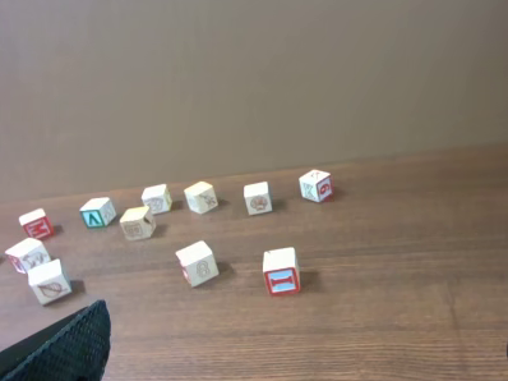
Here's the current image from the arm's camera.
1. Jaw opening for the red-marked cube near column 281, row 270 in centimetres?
Probably around 3.0 centimetres.
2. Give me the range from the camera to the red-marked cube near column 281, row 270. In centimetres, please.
I'd say 37.4 centimetres.
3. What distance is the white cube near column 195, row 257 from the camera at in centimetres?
Its depth is about 41.0 centimetres.
